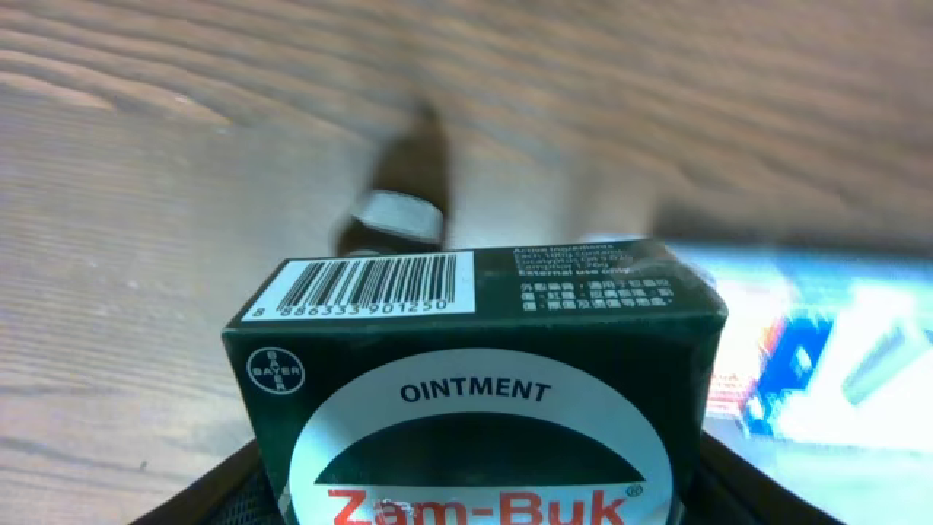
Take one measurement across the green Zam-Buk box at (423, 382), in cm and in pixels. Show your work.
Real span ≈ 6.0 cm
Edges: (239, 382), (707, 382)
Span in the image = 707 − 239 = 468 px
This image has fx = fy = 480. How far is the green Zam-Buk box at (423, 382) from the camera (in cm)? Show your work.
Distance from the camera = focal length × real span / span in the image = 480 × 6.0 / 468 = 6.2 cm
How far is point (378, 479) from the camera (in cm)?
6.6
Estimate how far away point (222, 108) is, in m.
0.248
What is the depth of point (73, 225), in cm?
27.1
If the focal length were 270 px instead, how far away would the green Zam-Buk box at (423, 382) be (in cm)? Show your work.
Distance from the camera = focal length × real span / span in the image = 270 × 6.0 / 468 = 3.5 cm
